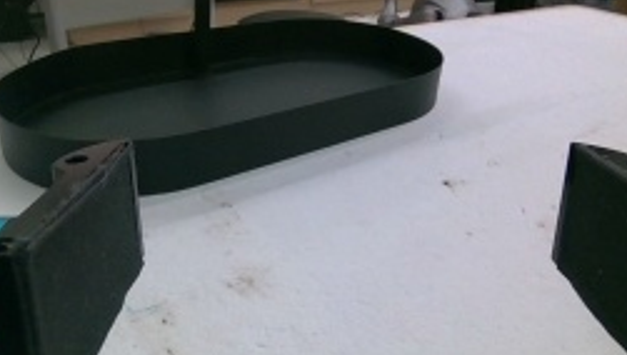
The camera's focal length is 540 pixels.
Judging by eye, the spot at pixel column 333, row 41 is 45.2 cm from the camera.
In the comparison between the spot at pixel column 76, row 343 and the spot at pixel column 191, row 288, the closer to the camera is the spot at pixel column 76, row 343.
Relative to the spot at pixel column 540, row 176, the spot at pixel column 518, row 101 is further back by 10.1 cm.
From the viewpoint of this photo, the spot at pixel column 201, row 81 is 38.7 cm away.
The camera sees the spot at pixel column 505, row 231 at a depth of 25.2 cm.
The distance from the spot at pixel column 505, row 231 to the spot at pixel column 201, row 81 is 23.6 cm.
The distance of the spot at pixel column 191, row 288 from the spot at pixel column 76, row 343 is about 13.3 cm.
